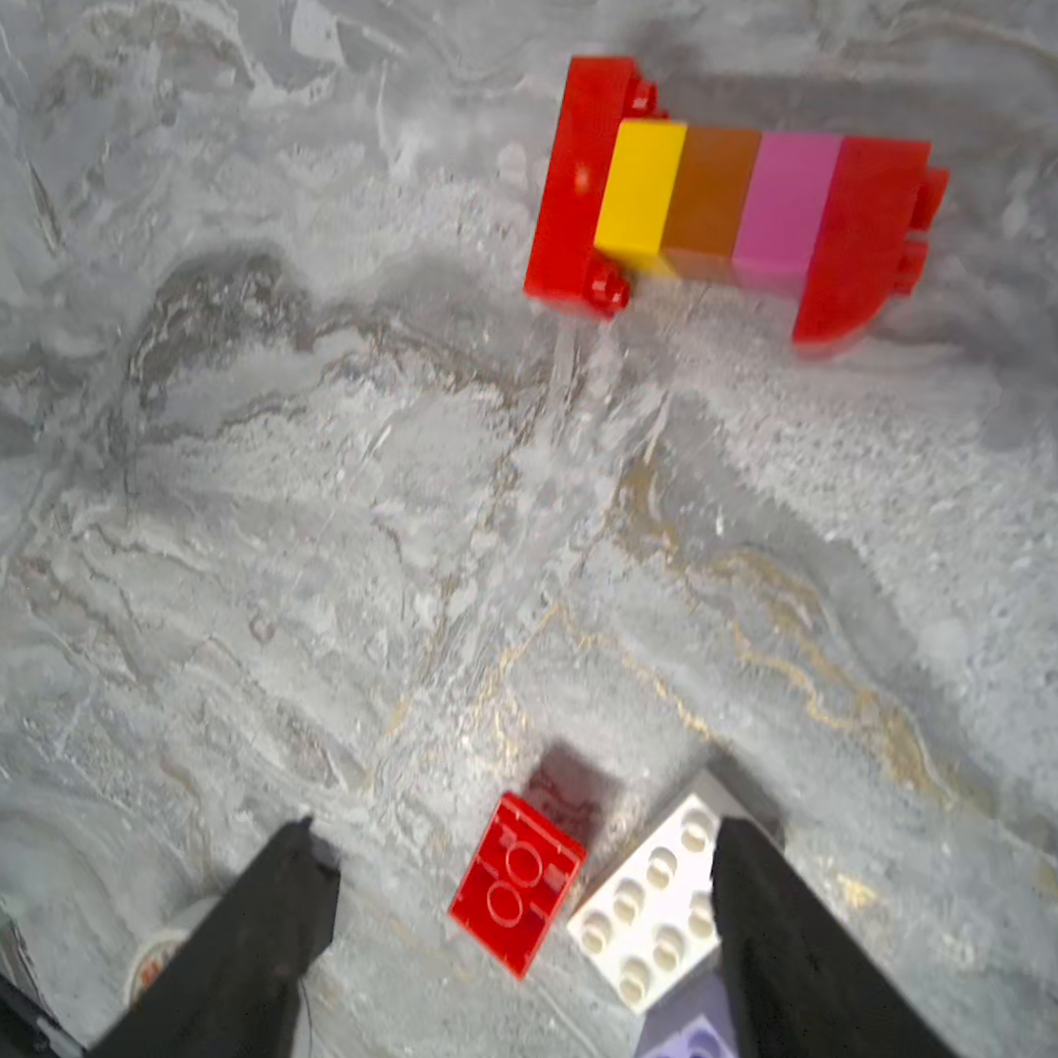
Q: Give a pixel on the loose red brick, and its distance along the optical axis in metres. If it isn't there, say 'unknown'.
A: (514, 884), 0.218 m
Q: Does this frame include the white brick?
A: yes
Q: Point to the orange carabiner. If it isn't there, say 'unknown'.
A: unknown
